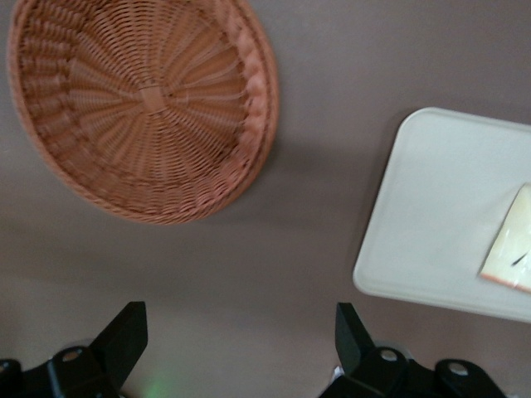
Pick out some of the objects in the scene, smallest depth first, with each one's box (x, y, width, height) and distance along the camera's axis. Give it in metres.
brown wicker basket: [8, 0, 271, 224]; 0.392 m
white plastic tray: [353, 108, 178, 215]; 0.410 m
white cheese wedge: [480, 183, 51, 109]; 0.447 m

